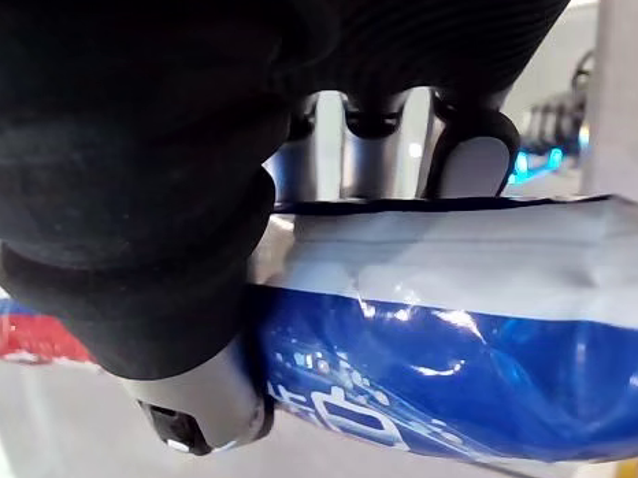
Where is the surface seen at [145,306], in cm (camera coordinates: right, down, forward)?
(-2.6, 1.0, 6.3)

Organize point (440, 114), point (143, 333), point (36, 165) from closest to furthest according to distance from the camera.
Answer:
point (36, 165)
point (143, 333)
point (440, 114)

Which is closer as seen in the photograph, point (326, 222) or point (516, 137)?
point (326, 222)

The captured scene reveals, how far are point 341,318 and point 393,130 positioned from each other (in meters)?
0.062

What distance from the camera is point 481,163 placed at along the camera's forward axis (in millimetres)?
105

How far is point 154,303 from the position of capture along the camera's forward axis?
0.063 m

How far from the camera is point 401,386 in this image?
0.065 m

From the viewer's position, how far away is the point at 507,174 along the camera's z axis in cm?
11.0

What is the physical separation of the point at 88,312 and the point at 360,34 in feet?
0.201

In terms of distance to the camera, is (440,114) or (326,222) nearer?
(326,222)

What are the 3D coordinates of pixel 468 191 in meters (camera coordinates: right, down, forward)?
(0.040, -0.013, 0.111)

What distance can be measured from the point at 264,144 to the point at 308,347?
0.119 feet

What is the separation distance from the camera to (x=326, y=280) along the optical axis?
7.3 centimetres

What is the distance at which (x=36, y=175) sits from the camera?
49 millimetres

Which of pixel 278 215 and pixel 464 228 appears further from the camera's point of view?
pixel 278 215

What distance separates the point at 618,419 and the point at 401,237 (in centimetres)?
3.9

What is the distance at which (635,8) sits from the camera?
31.6 cm

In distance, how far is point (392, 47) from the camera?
0.073 m

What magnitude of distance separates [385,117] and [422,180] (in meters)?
0.019

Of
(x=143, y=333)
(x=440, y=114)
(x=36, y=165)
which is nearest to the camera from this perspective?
(x=36, y=165)

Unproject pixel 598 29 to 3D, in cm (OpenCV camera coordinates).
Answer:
(21.9, -16.4, 32.9)

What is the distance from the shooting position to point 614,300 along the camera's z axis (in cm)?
5.2

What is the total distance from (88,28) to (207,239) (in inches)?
1.19
